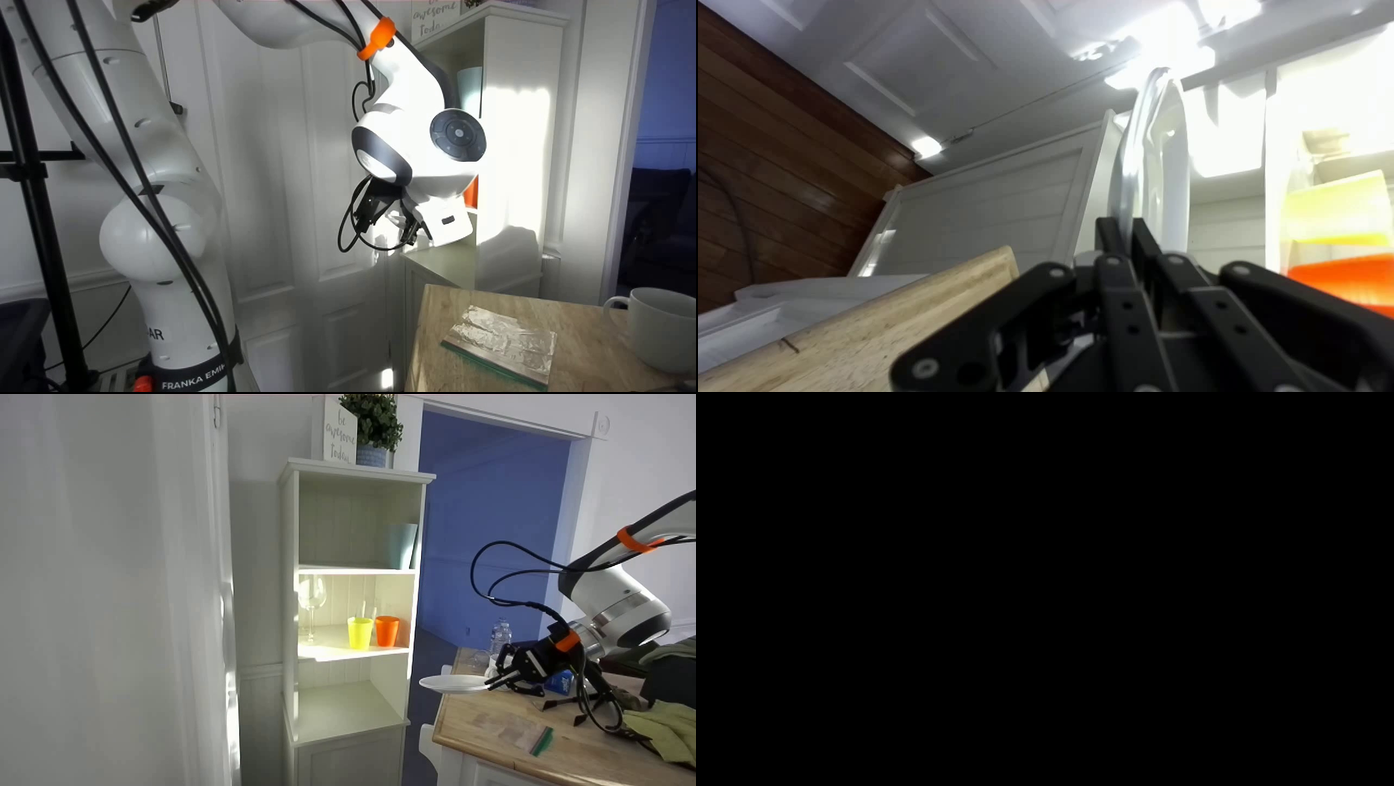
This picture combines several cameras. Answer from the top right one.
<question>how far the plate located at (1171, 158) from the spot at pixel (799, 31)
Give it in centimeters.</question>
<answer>108.1</answer>
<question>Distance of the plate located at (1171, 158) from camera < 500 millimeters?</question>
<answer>yes</answer>
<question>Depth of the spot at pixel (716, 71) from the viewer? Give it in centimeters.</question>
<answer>98.7</answer>
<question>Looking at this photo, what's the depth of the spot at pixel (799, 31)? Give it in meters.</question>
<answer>0.980</answer>
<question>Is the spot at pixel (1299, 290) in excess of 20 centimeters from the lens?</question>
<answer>no</answer>
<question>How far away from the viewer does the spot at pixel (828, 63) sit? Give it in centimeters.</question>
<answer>105.0</answer>
